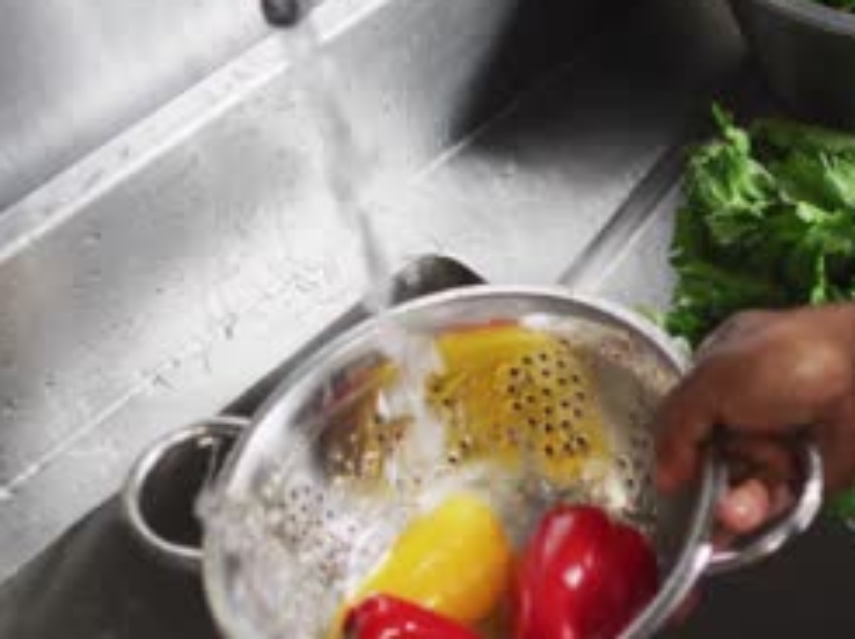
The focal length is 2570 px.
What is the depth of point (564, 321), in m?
1.190
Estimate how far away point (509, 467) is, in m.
1.225
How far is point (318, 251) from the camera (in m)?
1.369
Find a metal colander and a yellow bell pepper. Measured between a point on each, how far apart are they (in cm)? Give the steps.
Metal colander: pixel (418, 449), depth ~ 121.6 cm
Yellow bell pepper: pixel (443, 564), depth ~ 119.9 cm
Difference across the image ~ 5.4 cm
Depth difference = 121.6 - 119.9 = 1.7 cm
Distance = sqrt(difference across the image**2 + depth difference**2) = sqrt(5.4**2 + 1.7**2) = 5.7 cm
